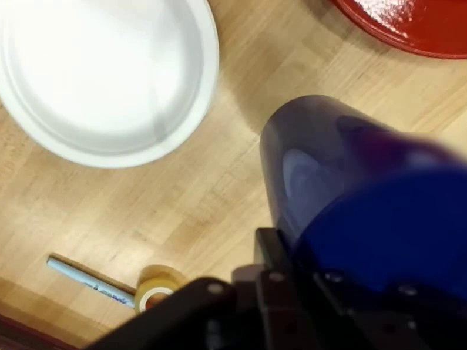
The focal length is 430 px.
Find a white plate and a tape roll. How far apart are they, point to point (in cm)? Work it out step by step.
White plate: at (102, 65), depth ≈ 29.7 cm
Tape roll: at (157, 285), depth ≈ 39.0 cm
Offset across the image ≈ 17.0 cm
Depth offset = 39.0 - 29.7 = 9.3 cm
Total distance = sqrt(offset across the image^2 + depth offset^2) = sqrt(17.0^2 + 9.3^2) = 19.4 cm
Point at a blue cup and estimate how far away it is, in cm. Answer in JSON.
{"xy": [395, 215], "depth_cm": 19.5}
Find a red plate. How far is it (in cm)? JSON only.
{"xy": [436, 28], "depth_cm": 27.7}
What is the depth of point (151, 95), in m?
0.306
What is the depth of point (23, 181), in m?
0.350
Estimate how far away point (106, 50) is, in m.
0.292
